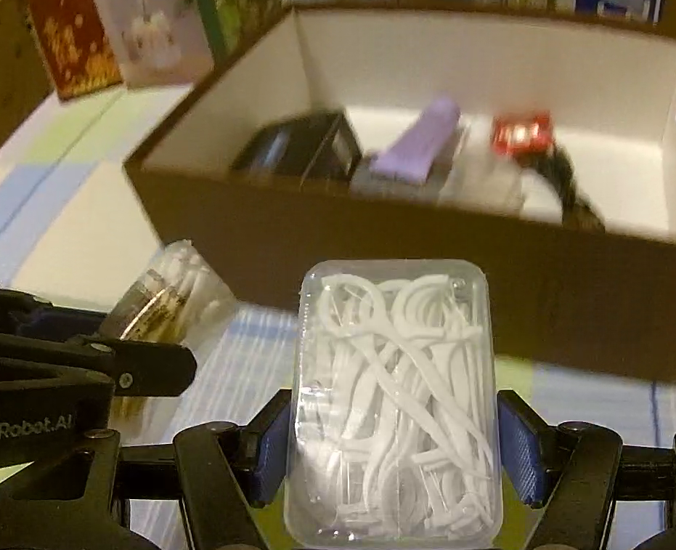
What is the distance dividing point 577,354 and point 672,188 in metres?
0.176

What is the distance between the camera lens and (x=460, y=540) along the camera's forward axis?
112 millimetres

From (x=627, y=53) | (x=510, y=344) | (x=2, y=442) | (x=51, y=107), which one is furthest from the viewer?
(x=51, y=107)

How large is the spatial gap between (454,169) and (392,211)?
0.508 feet

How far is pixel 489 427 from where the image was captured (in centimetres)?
12.3

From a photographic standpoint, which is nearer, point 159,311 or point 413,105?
point 159,311

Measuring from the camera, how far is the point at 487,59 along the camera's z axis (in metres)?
0.419

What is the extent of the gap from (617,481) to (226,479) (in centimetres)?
6.3

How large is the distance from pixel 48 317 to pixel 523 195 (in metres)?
0.338

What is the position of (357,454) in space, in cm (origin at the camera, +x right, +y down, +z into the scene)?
(0.4, 4.2, 12.4)

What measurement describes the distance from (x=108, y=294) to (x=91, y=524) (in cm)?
37.8

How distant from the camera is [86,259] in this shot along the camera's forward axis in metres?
0.440

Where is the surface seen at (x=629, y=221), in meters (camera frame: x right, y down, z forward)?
(0.217, -0.040, 0.364)

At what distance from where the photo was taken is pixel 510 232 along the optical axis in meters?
0.232

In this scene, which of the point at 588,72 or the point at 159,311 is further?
the point at 588,72

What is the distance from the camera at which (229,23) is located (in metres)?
0.540

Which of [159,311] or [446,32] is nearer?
[159,311]

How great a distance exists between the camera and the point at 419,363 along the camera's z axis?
5.25 inches

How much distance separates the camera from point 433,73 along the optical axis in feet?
1.471

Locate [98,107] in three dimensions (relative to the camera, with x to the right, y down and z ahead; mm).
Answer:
(-310, -209, 623)

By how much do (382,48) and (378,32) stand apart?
0.016 meters

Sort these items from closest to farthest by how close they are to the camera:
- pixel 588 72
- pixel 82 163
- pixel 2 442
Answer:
pixel 2 442
pixel 588 72
pixel 82 163

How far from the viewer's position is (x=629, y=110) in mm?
397
